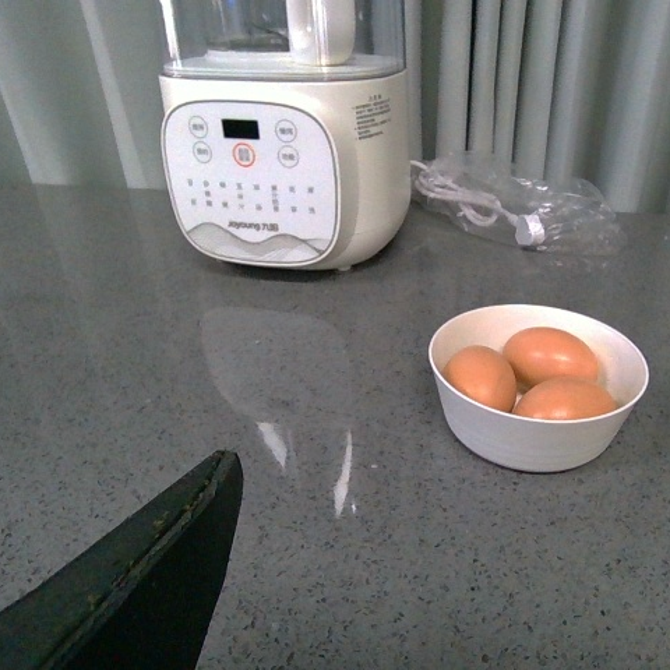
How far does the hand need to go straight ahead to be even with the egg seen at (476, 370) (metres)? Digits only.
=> 0.18
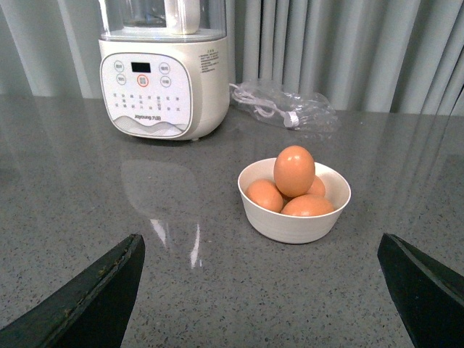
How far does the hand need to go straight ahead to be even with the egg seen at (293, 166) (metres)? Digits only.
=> 0.18
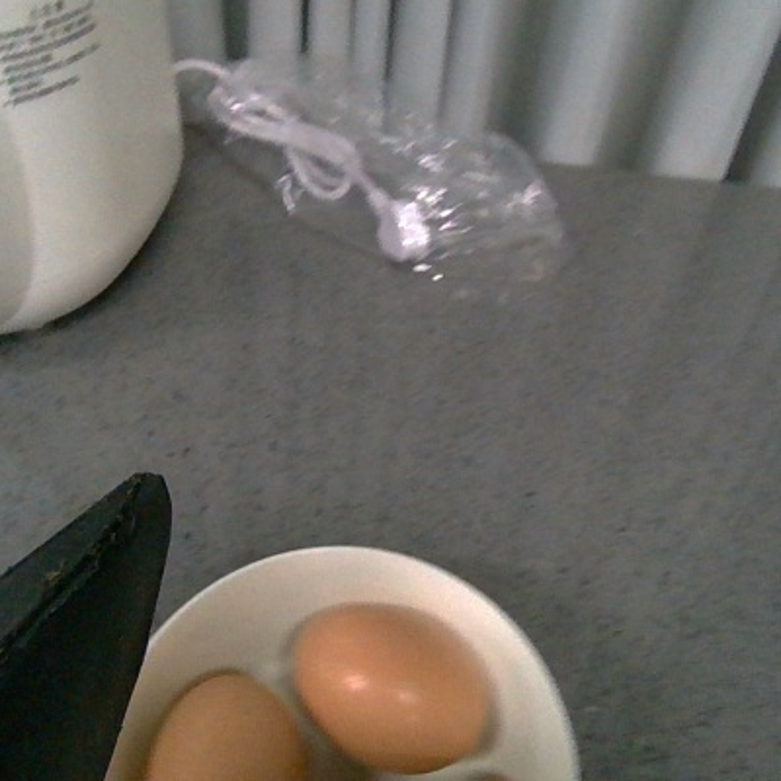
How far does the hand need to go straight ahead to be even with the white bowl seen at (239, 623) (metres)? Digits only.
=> 0.07
